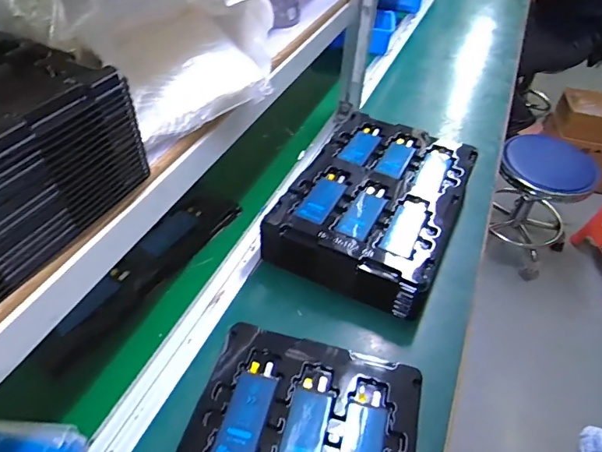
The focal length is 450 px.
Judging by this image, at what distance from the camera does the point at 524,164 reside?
140.4cm

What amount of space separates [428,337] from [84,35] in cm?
49.7

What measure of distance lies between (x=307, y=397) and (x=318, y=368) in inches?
1.34

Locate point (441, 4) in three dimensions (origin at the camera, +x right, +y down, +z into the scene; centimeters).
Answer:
(55.7, -87.4, 175.4)

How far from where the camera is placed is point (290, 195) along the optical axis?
640 mm

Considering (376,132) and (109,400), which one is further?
(376,132)

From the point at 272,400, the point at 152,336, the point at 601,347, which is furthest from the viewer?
the point at 601,347

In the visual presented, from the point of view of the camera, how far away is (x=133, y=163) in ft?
1.27

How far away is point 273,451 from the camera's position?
0.45 meters

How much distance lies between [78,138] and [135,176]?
7.3 centimetres

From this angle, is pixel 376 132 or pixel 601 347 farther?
pixel 601 347

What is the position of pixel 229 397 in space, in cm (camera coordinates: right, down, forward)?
(-7.7, 18.5, 49.0)

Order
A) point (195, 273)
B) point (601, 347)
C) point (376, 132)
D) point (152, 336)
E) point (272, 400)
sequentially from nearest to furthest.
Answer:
point (272, 400)
point (152, 336)
point (195, 273)
point (376, 132)
point (601, 347)

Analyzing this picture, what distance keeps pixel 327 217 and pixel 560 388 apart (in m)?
1.32

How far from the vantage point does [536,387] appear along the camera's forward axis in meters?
1.50

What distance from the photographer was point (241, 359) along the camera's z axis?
51.6cm

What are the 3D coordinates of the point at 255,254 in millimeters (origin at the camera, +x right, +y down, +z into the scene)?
(-65, 41, 649)

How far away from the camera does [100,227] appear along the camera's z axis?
14.63 inches

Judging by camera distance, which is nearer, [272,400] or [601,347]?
[272,400]

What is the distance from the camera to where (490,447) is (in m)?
1.50

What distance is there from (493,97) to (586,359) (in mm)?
1007

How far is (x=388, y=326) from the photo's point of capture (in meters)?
0.57

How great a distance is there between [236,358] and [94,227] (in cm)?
22.9
